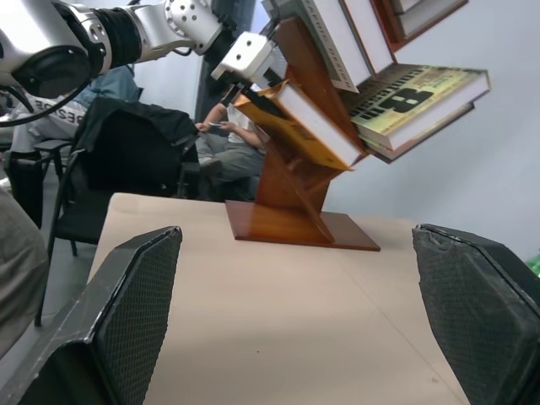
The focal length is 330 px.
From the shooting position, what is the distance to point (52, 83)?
1.001ft

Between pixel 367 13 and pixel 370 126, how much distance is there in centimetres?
15.5

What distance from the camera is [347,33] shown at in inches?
16.96

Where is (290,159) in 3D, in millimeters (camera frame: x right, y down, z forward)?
(53, -85, 675)

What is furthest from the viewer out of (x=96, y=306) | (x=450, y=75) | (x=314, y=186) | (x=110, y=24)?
(x=314, y=186)

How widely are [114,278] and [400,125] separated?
0.471m

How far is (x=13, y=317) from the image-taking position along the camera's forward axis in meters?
0.712

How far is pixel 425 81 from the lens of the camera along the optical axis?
0.507m

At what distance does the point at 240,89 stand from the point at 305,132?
127 millimetres

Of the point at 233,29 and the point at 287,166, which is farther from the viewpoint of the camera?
the point at 287,166

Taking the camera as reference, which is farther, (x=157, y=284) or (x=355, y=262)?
(x=355, y=262)

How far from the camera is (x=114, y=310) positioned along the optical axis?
61mm

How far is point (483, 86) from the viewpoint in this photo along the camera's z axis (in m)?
0.457

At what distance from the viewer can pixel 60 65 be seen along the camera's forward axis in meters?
0.299

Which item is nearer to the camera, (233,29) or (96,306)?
(96,306)

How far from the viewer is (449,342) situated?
0.079 meters

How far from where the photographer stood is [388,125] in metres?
0.479

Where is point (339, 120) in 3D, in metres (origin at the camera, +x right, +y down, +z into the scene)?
(0.128, -0.139, 0.566)

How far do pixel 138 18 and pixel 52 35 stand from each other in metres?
0.119

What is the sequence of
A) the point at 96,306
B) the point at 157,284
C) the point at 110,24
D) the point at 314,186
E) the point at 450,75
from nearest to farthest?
the point at 96,306 → the point at 157,284 → the point at 110,24 → the point at 450,75 → the point at 314,186

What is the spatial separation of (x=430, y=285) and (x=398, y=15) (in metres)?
0.527

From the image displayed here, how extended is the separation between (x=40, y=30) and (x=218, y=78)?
0.665ft

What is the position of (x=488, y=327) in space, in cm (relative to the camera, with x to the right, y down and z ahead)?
(4.5, 2.5, 6.5)
